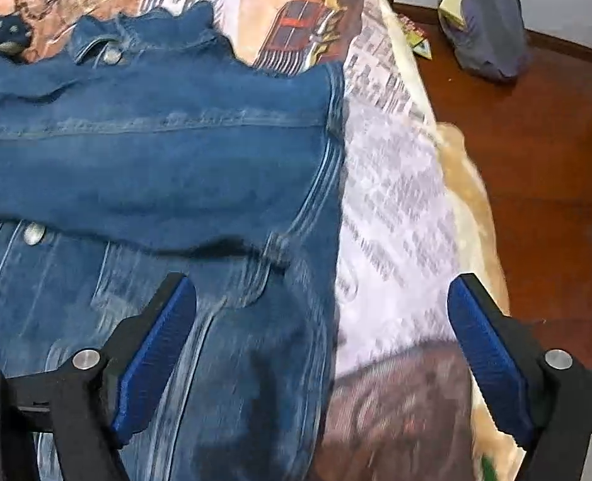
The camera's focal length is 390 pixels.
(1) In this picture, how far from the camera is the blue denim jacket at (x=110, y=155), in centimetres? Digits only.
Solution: 29.3
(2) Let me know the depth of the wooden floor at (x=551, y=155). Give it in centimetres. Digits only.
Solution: 106.1
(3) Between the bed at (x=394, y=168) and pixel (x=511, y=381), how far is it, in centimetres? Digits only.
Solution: 26.9
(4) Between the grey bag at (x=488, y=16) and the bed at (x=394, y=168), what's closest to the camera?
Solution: bed
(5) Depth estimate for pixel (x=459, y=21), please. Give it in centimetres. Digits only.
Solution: 113.5
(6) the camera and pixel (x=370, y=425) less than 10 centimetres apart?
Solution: no
